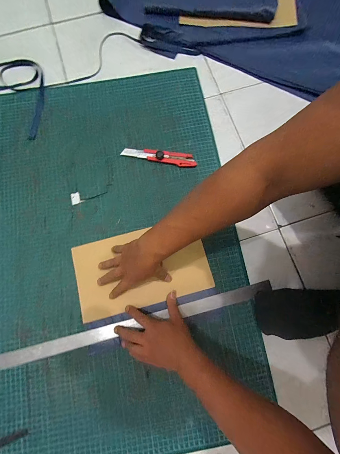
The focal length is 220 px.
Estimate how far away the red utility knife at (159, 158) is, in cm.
54.7
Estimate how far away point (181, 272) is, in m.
0.490
